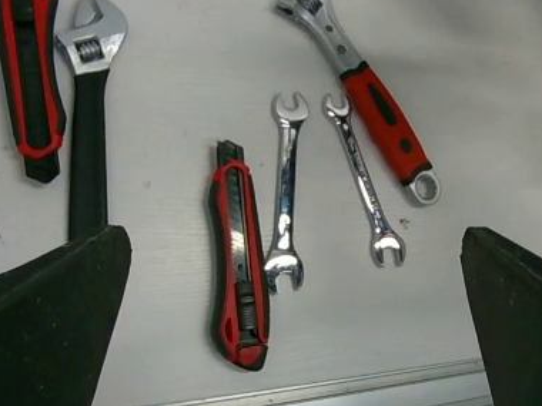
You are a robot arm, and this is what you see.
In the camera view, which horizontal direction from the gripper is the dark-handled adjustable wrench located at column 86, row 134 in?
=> left
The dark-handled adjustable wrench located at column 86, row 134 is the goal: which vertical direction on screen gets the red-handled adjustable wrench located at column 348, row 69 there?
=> down
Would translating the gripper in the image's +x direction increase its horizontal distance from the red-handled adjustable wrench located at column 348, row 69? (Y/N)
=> N
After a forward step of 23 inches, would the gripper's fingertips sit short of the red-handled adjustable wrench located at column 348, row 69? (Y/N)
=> N
